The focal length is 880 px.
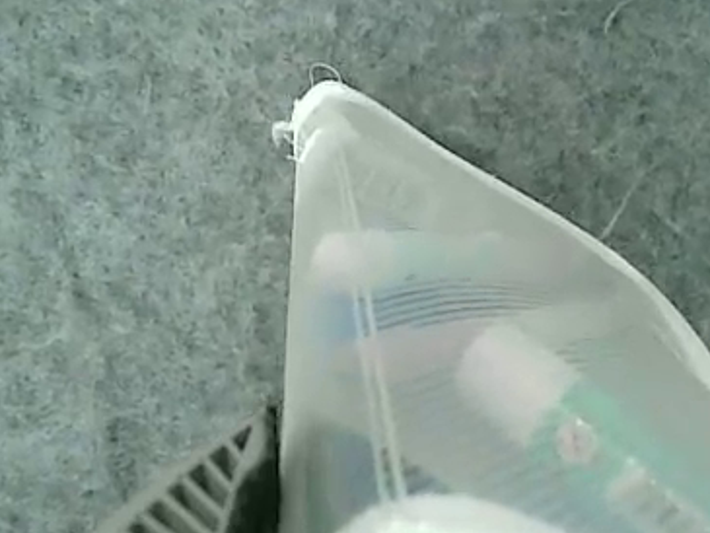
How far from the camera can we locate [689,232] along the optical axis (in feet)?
1.000

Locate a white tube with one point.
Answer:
[590,446]

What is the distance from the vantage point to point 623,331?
0.274 m

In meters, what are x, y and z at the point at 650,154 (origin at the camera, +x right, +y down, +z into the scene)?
(0.100, -0.038, 0.300)

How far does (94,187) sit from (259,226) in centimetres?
4.8

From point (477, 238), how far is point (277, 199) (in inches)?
2.44

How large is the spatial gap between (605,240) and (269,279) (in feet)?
0.378

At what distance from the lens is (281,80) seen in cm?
26.9

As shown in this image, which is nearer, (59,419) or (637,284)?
(59,419)

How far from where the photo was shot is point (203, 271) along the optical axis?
26.6cm

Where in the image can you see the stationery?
(535, 415)

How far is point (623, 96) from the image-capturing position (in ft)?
0.972

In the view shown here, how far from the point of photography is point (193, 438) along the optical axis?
0.876ft

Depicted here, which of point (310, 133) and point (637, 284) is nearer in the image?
point (310, 133)

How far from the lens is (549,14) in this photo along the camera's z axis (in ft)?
0.947

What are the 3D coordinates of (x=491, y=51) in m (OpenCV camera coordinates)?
(0.043, -0.068, 0.285)

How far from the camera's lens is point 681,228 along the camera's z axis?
0.304 meters

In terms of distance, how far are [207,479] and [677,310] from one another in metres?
0.232
